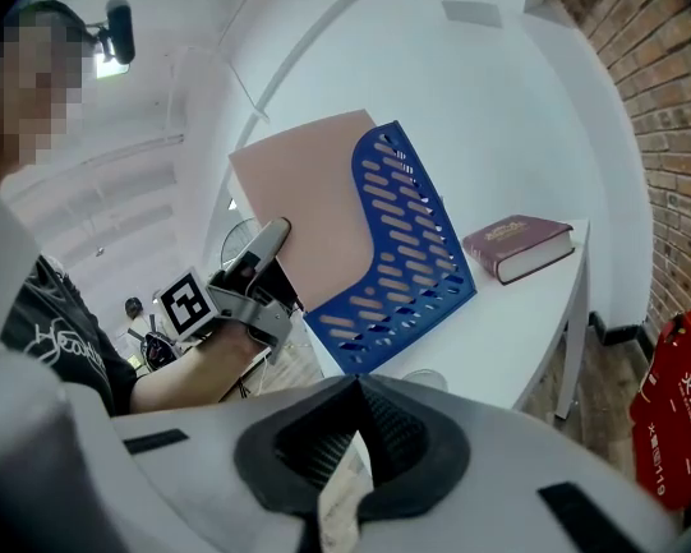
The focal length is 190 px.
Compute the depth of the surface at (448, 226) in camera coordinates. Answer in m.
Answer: About 0.262m from the camera.
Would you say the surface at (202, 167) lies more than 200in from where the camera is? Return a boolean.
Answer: False
